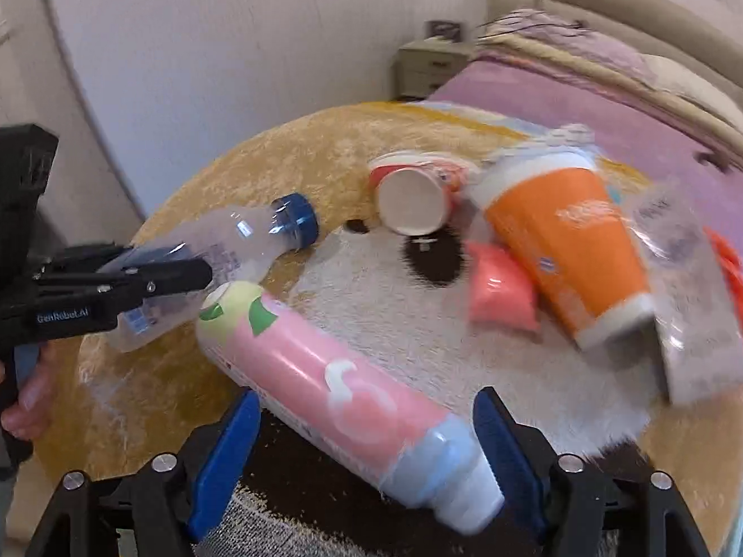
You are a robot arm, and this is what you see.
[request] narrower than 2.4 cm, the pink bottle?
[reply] nope
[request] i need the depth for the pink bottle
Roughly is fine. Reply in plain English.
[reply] I'd say 12 cm.
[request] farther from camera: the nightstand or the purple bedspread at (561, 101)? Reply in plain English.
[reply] That's the nightstand.
